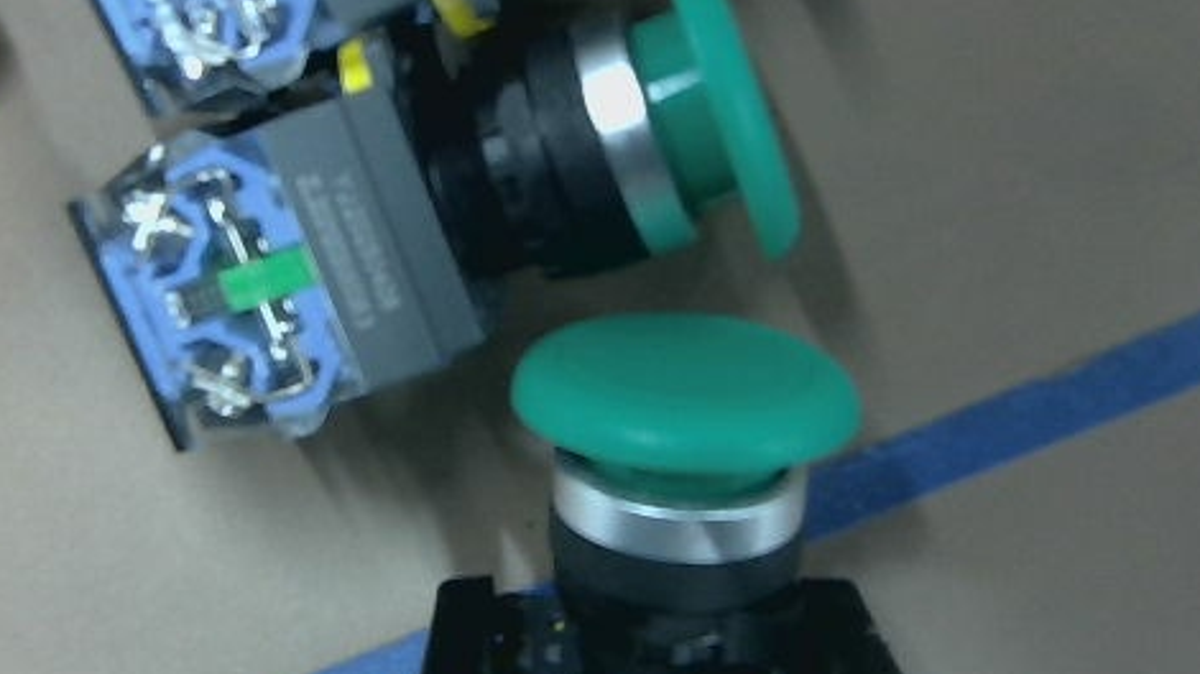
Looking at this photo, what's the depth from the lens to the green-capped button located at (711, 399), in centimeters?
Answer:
13.2cm
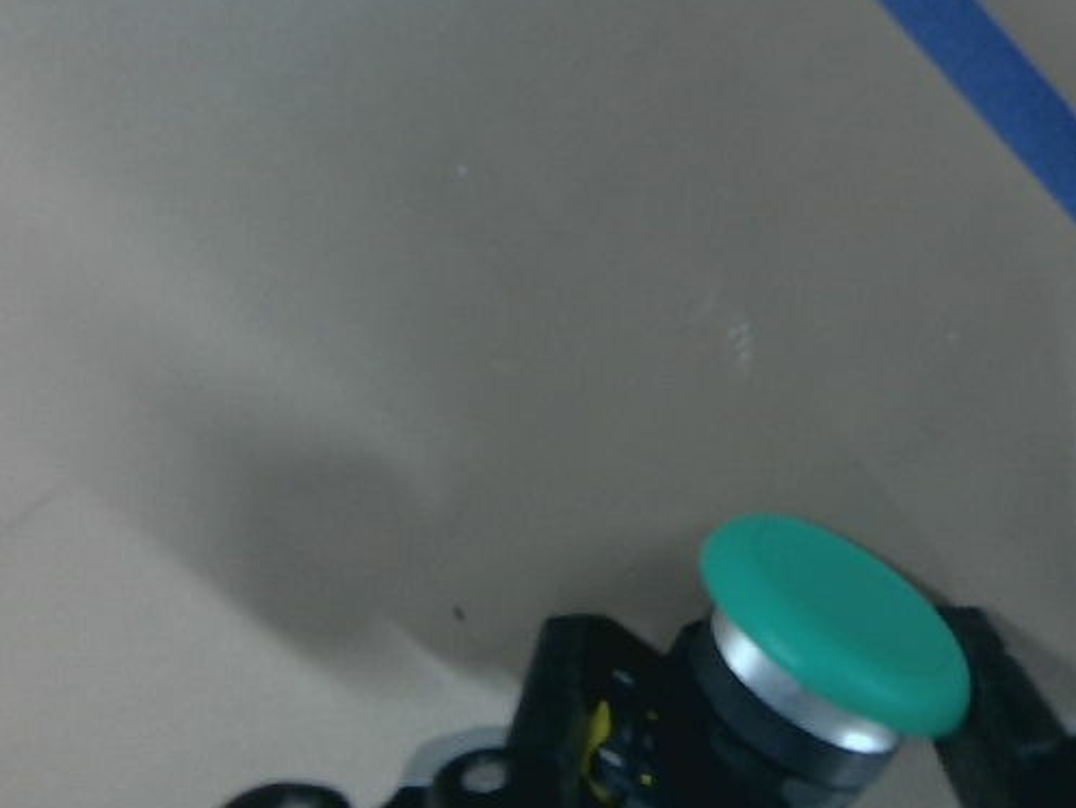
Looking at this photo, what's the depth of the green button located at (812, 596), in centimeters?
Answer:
13.2cm
